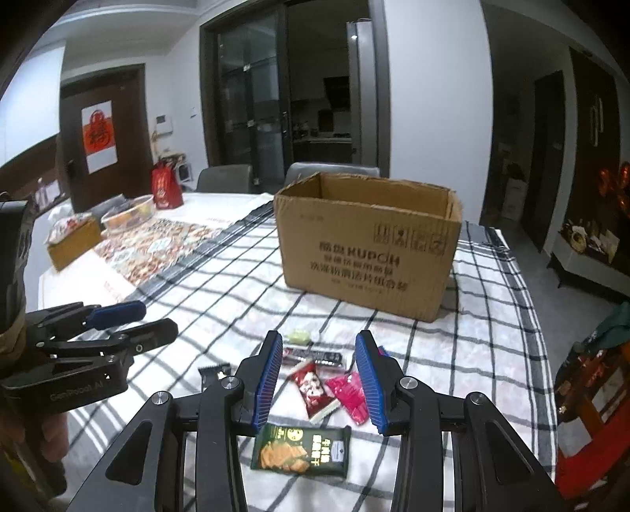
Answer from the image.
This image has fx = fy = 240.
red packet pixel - (x=313, y=388)
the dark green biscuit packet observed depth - 0.6ft
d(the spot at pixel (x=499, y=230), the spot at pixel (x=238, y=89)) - 6.6ft
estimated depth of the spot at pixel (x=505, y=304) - 1.0ft
